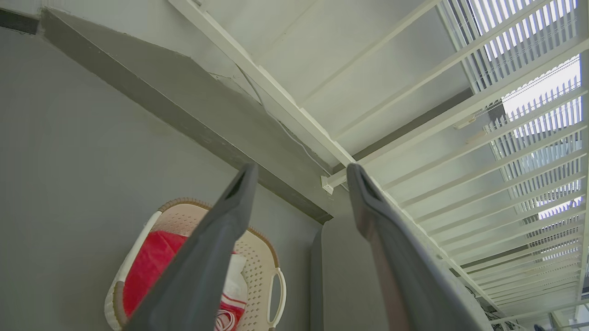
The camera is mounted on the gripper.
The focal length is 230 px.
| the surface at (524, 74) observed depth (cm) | 67 |
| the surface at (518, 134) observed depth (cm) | 89 |
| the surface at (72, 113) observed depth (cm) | 45 |
